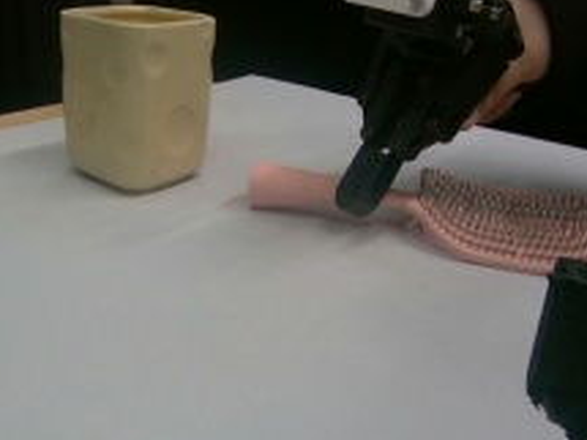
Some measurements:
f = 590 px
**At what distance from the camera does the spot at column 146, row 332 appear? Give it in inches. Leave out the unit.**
10.2

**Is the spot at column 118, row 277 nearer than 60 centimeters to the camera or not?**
Yes.

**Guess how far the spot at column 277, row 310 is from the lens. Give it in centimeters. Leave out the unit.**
29.2

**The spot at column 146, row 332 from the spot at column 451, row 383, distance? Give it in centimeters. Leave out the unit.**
13.3

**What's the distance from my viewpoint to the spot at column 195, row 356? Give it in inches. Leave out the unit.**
9.8

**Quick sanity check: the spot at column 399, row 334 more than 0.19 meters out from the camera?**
Yes.

